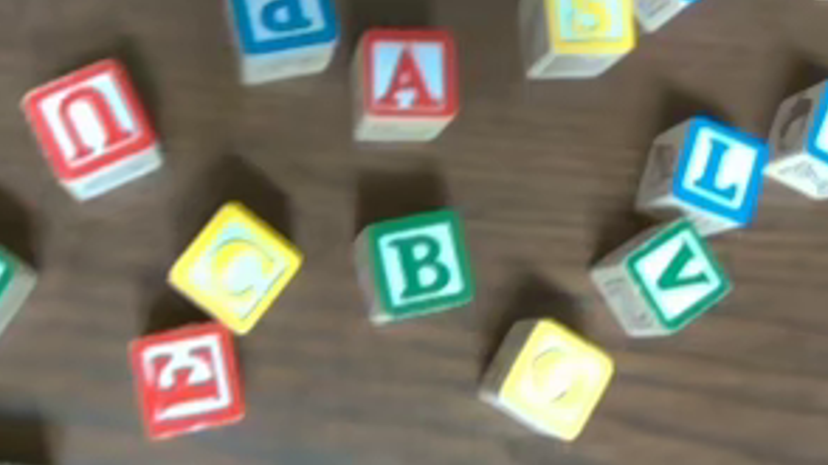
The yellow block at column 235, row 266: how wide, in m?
0.03

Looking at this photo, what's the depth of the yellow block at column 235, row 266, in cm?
28

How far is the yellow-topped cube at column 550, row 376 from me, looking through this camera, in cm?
29

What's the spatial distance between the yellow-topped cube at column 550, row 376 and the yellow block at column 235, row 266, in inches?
4

